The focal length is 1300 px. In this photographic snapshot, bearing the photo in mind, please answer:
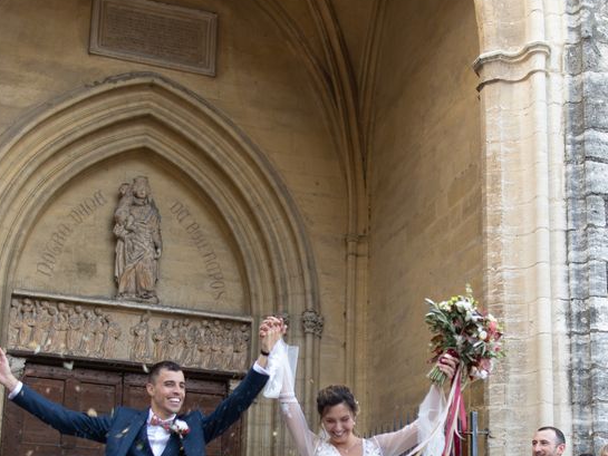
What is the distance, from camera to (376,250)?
13892mm

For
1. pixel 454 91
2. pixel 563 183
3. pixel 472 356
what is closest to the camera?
pixel 472 356

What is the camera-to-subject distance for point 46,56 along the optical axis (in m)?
13.4

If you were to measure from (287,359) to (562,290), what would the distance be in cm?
378

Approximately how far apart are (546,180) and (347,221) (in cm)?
503

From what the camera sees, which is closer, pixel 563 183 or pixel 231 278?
pixel 563 183

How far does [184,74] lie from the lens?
14.0 m

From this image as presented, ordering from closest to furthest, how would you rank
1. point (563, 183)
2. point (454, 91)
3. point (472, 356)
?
point (472, 356) → point (563, 183) → point (454, 91)

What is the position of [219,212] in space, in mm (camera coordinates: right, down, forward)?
(-904, -167, 13873)

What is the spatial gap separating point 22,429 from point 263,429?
7.87 ft

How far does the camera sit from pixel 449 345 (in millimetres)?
6645

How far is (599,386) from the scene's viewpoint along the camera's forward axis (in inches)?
344

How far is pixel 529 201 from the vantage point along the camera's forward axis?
933cm

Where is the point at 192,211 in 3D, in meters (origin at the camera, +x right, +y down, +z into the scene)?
(-1.19, -0.18, 13.86)

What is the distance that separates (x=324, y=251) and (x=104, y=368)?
2710 mm

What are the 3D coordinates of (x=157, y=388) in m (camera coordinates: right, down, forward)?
(-0.60, 0.66, 5.35)

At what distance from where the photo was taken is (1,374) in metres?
5.28

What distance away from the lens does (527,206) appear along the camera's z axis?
9329 millimetres

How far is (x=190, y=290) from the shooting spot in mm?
13580

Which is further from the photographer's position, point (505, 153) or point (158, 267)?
point (158, 267)

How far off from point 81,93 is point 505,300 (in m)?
5.89

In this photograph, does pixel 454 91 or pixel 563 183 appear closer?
pixel 563 183

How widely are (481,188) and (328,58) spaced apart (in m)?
4.47
